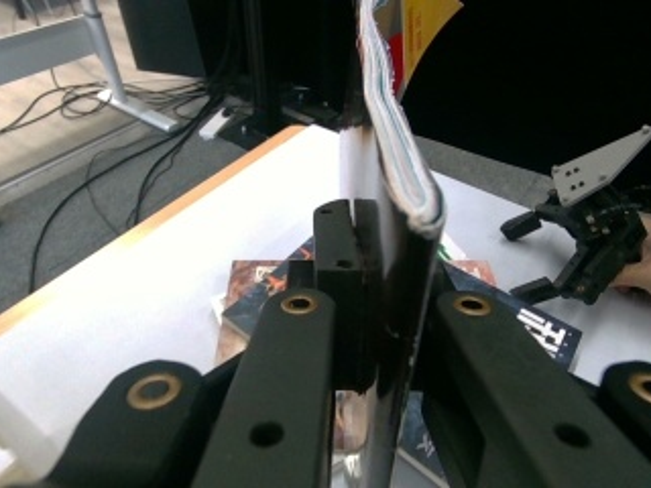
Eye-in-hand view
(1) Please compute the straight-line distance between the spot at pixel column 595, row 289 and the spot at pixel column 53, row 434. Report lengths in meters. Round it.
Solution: That's roughly 0.47 meters.
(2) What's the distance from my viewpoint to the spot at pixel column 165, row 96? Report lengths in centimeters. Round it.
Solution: Somewhere near 211 centimeters.
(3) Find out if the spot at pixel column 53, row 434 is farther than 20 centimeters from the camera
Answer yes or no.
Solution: Yes.
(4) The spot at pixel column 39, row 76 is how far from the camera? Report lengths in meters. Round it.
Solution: Somewhere near 2.26 meters.
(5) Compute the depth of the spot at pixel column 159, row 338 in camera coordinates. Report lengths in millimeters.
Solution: I'd say 409 millimeters.
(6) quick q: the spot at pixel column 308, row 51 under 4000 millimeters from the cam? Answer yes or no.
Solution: Yes.
